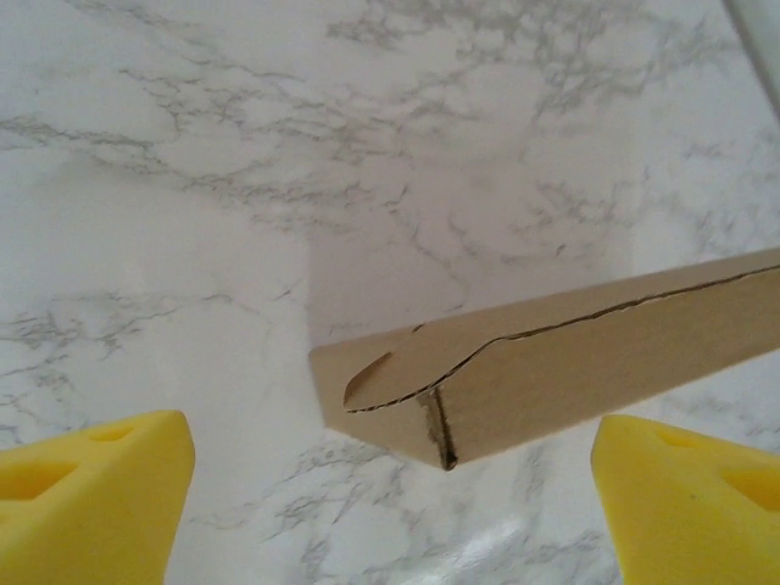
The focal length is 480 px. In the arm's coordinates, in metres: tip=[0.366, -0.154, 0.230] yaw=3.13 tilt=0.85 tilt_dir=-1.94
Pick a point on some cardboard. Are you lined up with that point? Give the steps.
Cardboard: at (453, 390)
Spot straight below the gripper: (260, 424)
Offset right in the image: about 0.046 m
Offset up in the image: about 0.015 m
Image right, in the arm's axes = (cos(yaw), sin(yaw)) = (cos(3.13), sin(3.13)) = (-1.000, 0.012)
Image up, in the arm's axes = (-sin(yaw), cos(yaw)) = (-0.012, -1.000)
Move = offset right * image right + offset up * image up = 0.046 * (-1.000, 0.012) + 0.015 * (-0.012, -1.000) = (-0.046, -0.014) m
New position = tip + move = (0.366, -0.154) + (-0.046, -0.014) = (0.320, -0.168) m
Distance to move = sqrt((-0.046)^2 + (-0.014)^2) = 0.048 m
Lined up (within 0.02 m)? 0.048 >= 0.02, so no
